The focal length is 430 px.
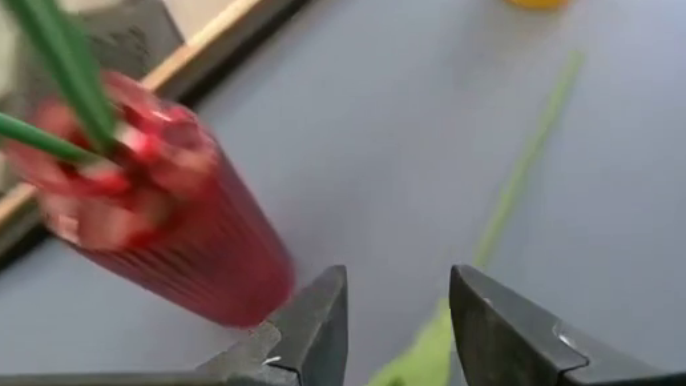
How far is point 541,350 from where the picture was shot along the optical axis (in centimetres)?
6.1

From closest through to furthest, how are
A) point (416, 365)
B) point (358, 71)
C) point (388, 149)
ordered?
1. point (416, 365)
2. point (388, 149)
3. point (358, 71)

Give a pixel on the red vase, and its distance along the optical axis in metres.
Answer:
[157,208], 0.114 metres

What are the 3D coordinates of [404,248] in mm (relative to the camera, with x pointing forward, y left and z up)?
(227, -33, -29)

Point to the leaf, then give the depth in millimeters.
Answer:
(415, 366), 197 millimeters

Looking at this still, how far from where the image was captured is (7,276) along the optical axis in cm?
23.8

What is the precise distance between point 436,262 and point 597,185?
0.330 ft

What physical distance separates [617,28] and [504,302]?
0.283m

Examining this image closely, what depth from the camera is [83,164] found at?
0.352 ft

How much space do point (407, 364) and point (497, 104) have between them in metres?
0.163

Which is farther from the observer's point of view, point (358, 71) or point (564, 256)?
point (358, 71)

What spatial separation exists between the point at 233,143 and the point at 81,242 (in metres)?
0.163

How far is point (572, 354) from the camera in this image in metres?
0.060

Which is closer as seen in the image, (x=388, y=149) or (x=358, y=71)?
(x=388, y=149)

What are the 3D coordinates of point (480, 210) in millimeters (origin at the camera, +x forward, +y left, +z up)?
(232, -75, -10)

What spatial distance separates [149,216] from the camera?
0.114 meters

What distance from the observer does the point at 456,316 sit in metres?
0.097

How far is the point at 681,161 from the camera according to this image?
9.17 inches

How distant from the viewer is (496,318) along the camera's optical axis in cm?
7.5
